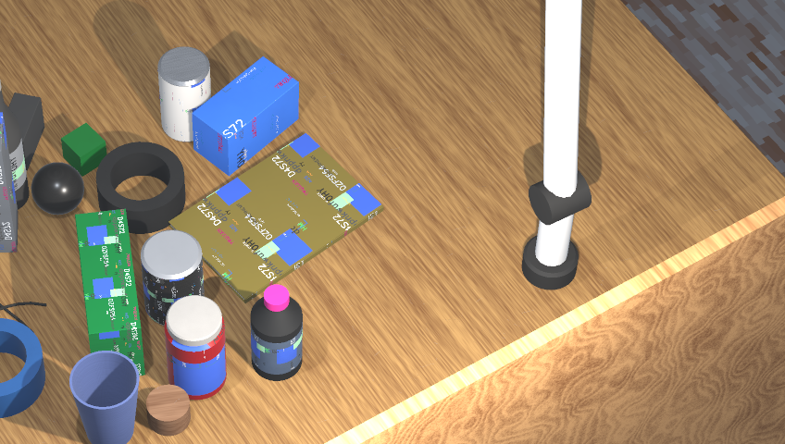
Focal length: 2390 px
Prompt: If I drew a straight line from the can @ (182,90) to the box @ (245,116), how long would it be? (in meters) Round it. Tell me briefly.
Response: approx 0.1 m

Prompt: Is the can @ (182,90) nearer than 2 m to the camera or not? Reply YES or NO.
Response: NO

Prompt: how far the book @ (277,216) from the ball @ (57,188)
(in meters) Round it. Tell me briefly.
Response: That's roughly 0.3 m.

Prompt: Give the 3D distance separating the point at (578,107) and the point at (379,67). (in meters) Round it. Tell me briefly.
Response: Just about 0.5 m.

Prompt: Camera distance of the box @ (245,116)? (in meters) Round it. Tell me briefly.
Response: Depth: 3.0 m.

